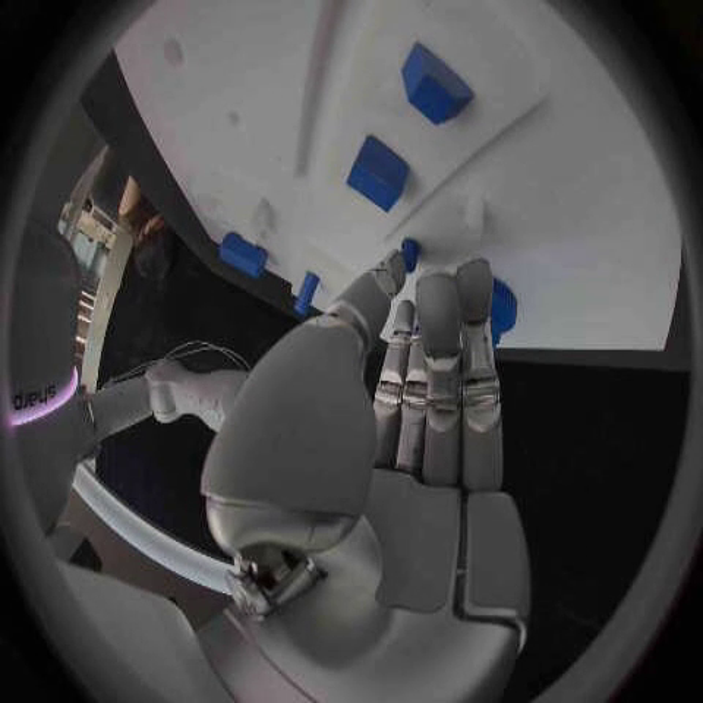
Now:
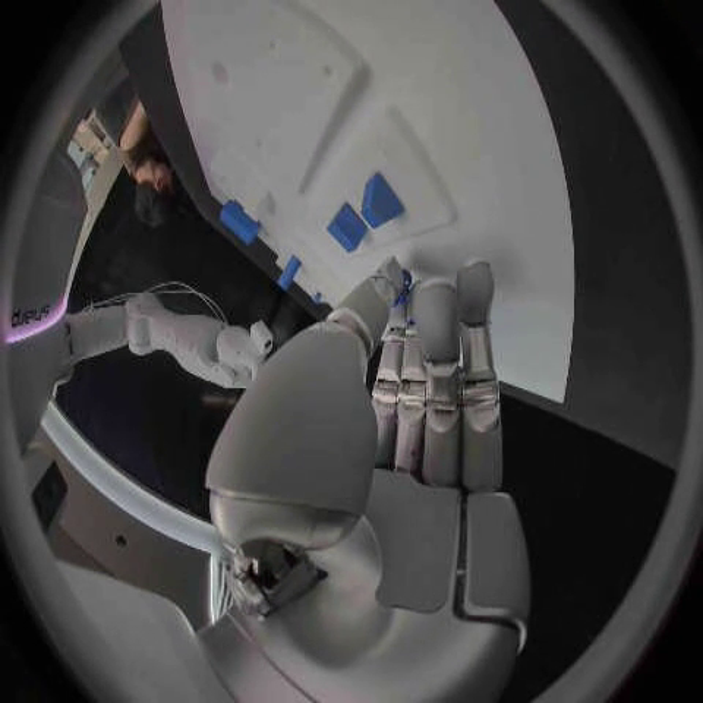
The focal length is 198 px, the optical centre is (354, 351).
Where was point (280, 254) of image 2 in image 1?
[293, 279]
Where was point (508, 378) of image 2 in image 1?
[601, 343]
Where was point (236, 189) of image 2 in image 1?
[228, 214]
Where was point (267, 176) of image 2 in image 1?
[255, 174]
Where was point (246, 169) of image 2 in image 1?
[230, 177]
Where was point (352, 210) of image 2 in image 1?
[379, 149]
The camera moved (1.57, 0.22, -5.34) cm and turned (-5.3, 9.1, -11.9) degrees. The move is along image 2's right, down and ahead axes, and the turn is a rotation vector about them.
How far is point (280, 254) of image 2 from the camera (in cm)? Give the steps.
In image 1: (293, 279)
Lens distortion: too large to triangulate
Depth by eye ≈ 29.0 cm
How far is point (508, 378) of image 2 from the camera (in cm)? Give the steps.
In image 1: (601, 343)
Lens distortion: too large to triangulate
Depth by eye ≈ 15.5 cm
